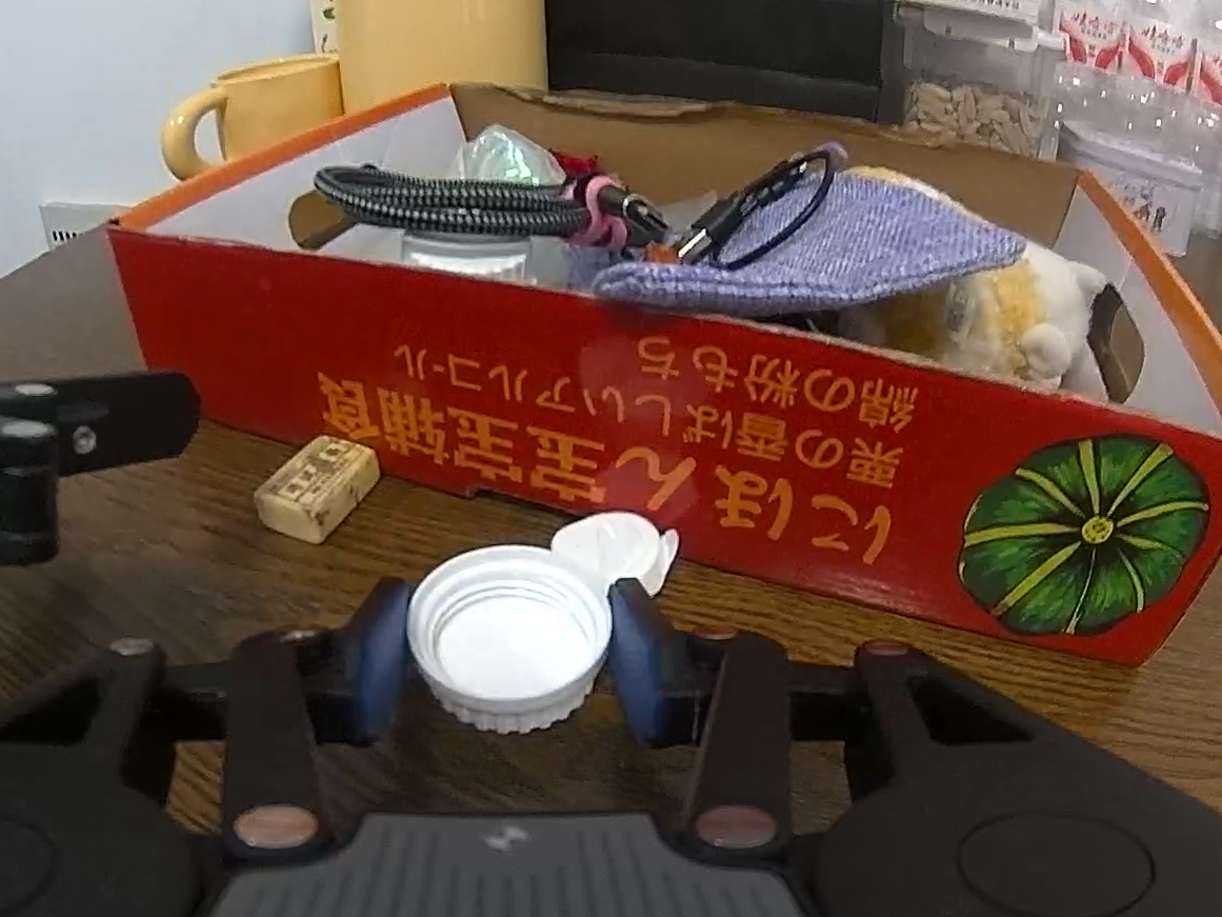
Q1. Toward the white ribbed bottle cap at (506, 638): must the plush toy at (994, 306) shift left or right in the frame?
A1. left

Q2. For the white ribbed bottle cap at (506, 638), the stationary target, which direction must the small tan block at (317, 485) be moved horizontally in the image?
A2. right

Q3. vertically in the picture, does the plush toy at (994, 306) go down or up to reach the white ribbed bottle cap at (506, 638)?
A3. down

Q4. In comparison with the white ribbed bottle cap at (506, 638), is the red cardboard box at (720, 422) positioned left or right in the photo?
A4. right

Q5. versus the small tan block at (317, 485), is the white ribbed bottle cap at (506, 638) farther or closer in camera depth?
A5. closer

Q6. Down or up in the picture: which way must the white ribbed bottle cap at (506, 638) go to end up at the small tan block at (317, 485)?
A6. up

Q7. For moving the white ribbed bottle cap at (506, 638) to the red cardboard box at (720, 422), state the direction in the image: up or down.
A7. up

